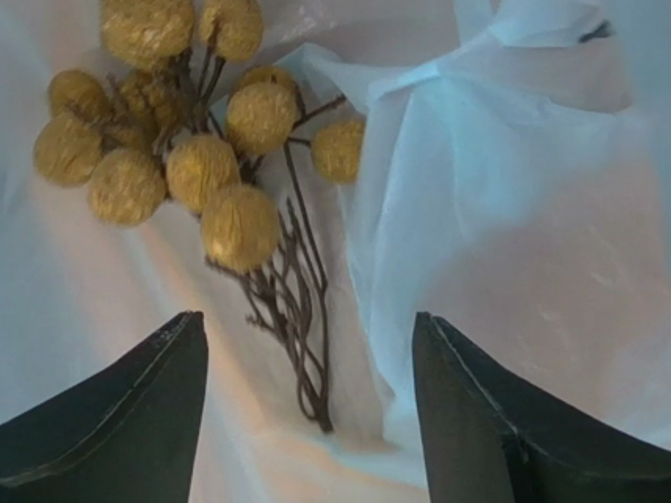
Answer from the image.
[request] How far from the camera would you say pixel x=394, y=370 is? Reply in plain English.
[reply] Seen from the camera, pixel x=394, y=370 lies at a depth of 25.3 cm.
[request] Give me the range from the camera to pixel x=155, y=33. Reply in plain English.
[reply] The scene depth at pixel x=155, y=33 is 21.2 cm.
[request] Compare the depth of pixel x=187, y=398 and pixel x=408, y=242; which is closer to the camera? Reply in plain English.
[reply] Of pixel x=187, y=398 and pixel x=408, y=242, the shallower in depth is pixel x=187, y=398.
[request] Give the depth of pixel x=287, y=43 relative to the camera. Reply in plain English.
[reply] Pixel x=287, y=43 lies at roughly 23.7 cm from the camera.
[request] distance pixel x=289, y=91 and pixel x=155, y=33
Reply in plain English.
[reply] Going straight from pixel x=289, y=91 to pixel x=155, y=33 covers 4.7 cm.
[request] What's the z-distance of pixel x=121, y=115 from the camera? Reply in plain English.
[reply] From where the picture was taken, pixel x=121, y=115 is about 23.9 cm away.
